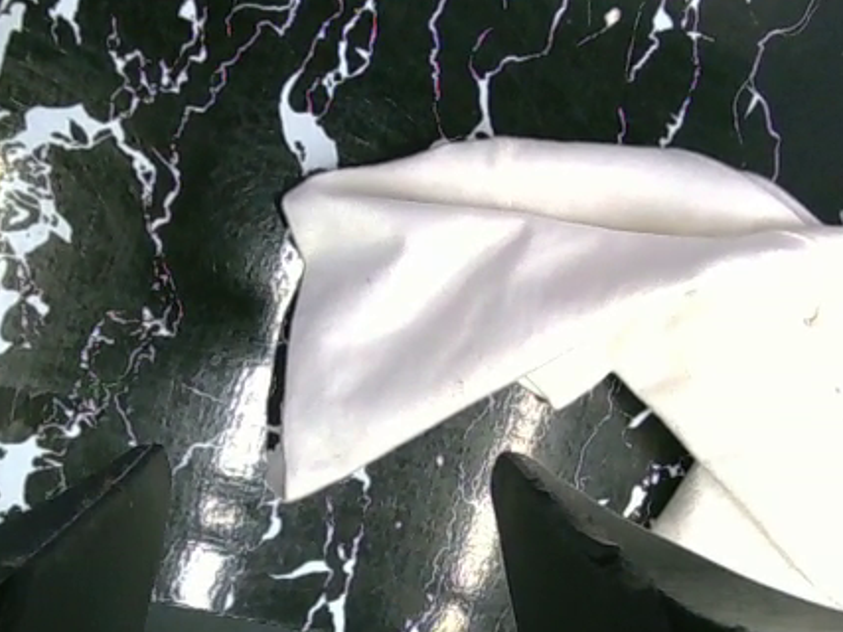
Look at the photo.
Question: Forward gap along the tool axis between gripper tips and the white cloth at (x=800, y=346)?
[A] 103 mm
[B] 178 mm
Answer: [A] 103 mm

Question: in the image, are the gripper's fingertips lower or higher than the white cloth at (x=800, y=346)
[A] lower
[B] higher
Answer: [A] lower

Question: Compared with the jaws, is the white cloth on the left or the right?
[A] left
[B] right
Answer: [B] right

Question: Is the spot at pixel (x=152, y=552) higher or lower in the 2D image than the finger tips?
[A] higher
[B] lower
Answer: [B] lower

